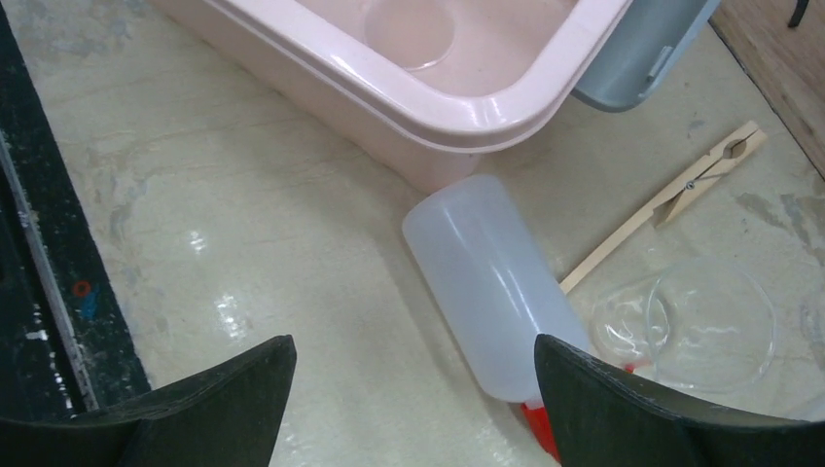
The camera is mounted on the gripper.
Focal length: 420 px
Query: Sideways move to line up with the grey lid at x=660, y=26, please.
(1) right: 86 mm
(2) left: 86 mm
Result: 1
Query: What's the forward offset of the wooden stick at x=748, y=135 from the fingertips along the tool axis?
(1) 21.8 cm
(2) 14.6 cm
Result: 2
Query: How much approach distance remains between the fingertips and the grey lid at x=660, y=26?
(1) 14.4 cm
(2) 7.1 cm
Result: 2
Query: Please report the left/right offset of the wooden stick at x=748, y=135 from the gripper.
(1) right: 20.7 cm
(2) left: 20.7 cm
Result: 1
